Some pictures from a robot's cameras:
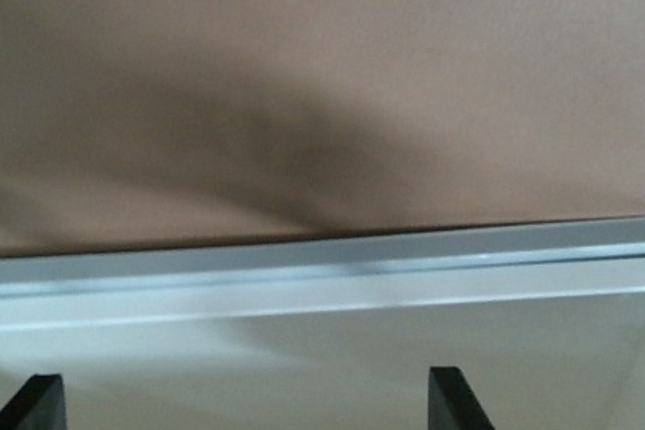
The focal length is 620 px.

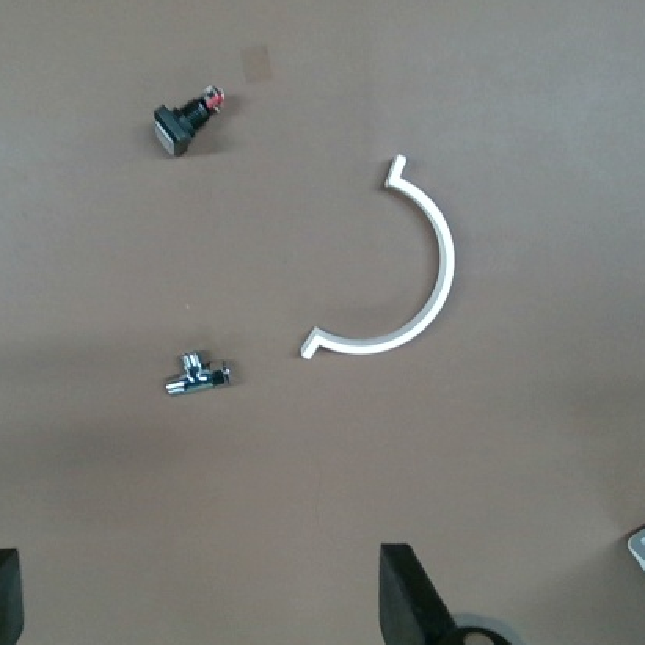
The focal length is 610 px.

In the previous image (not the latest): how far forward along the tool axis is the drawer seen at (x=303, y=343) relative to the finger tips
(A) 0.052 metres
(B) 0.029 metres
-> (B)
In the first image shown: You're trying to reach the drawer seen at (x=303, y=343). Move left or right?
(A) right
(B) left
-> (A)
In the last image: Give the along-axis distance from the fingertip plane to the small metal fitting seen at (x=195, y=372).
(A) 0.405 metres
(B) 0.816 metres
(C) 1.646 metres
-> (A)
